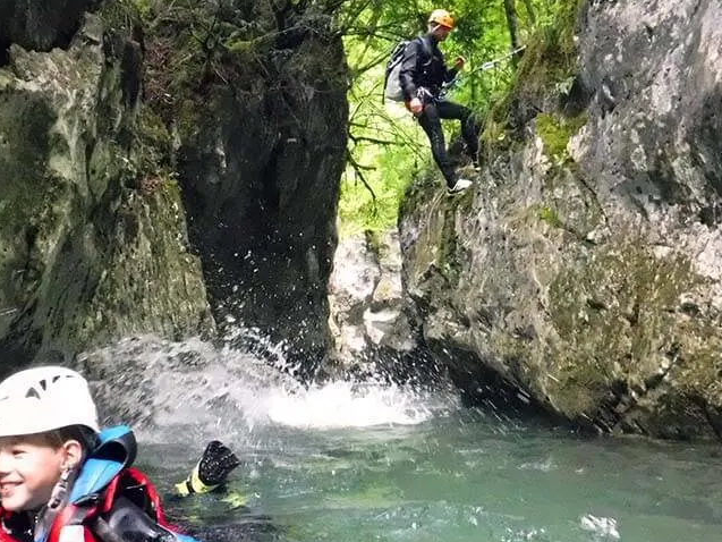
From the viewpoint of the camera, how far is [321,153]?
571 inches

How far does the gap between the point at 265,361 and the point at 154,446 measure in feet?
20.7

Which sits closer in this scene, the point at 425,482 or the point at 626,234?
the point at 425,482

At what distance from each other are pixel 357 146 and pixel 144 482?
47.1 ft

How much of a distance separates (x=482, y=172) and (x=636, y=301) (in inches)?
130

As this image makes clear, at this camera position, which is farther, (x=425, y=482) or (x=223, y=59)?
(x=223, y=59)

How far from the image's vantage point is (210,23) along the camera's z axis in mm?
11290

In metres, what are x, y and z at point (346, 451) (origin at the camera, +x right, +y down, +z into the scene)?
(-0.12, 1.46, 6.81)

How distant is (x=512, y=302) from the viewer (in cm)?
794

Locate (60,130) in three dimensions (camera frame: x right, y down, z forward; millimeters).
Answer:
(-2011, -937, 5562)

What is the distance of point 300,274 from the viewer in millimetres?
15013

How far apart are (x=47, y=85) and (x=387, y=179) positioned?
13827mm

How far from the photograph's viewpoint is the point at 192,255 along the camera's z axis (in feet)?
33.7

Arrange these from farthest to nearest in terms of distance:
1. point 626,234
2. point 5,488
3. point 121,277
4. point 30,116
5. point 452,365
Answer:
point 452,365
point 121,277
point 626,234
point 30,116
point 5,488

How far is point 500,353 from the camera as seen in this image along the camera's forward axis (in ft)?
26.9

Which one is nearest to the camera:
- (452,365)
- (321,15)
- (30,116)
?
(30,116)

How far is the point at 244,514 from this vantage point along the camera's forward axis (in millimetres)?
4677

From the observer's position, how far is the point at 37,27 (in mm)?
5700

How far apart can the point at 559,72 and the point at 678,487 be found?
4.27 meters

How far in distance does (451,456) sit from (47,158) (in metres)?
3.59

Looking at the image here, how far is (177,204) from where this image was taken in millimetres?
10134

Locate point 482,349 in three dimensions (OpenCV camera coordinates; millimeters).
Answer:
(1240, 806, 8696)

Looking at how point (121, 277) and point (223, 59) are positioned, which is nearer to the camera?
point (121, 277)
